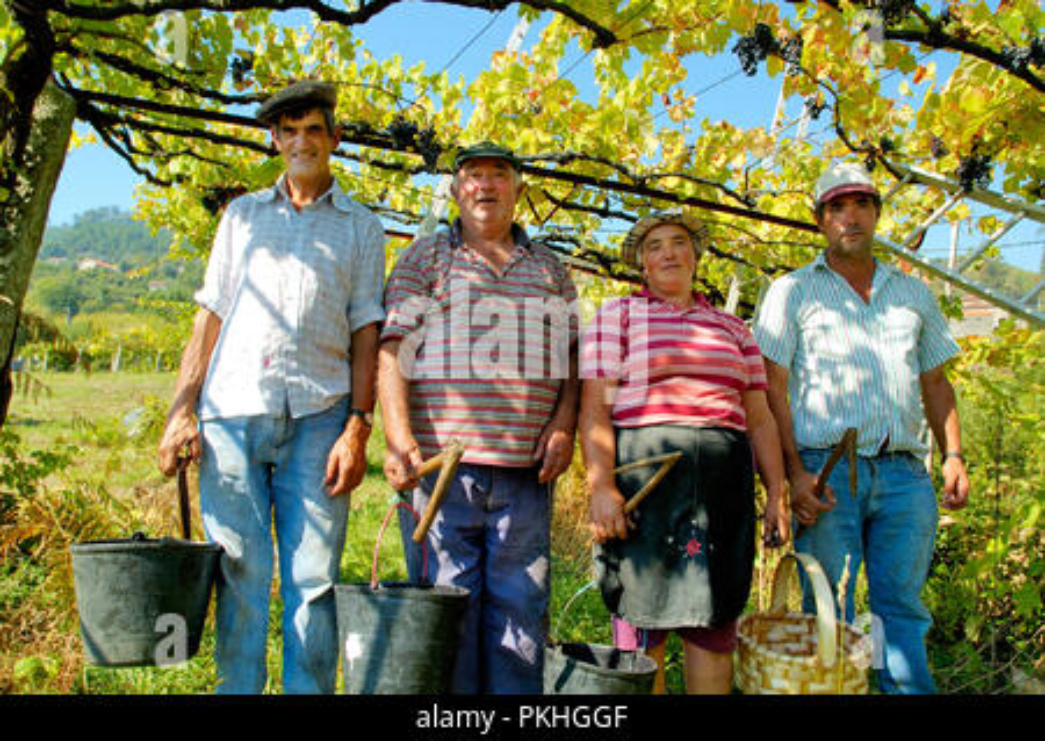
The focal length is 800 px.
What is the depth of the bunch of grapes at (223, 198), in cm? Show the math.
Edges: (209, 214), (243, 186)
True size ≈ 28.4 cm
Size in the image = sqrt((243 - 209)^2 + (214 - 186)^2) = 44 px
Distance = focal length * true size / size in the image = 800 * 28.4 / 44 = 516.4 cm
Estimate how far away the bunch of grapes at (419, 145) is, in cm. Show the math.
Edges: (389, 125), (440, 156)
True size ≈ 27.1 cm
Size in the image = sqrt((440 - 389)^2 + (156 - 125)^2) = 60 px
Distance = focal length * true size / size in the image = 800 * 27.1 / 60 = 361.3 cm
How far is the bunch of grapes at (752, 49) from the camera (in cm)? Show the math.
Edges: (739, 64), (773, 30)
True size ≈ 19.5 cm
Size in the image = sqrt((773 - 739)^2 + (64 - 30)^2) = 48 px
Distance = focal length * true size / size in the image = 800 * 19.5 / 48 = 325.0 cm
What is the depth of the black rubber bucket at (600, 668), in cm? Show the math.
Edges: (543, 667), (656, 670)
True size ≈ 25.7 cm
Size in the image = sqrt((656 - 543)^2 + (670 - 667)^2) = 113 px
Distance = focal length * true size / size in the image = 800 * 25.7 / 113 = 181.9 cm
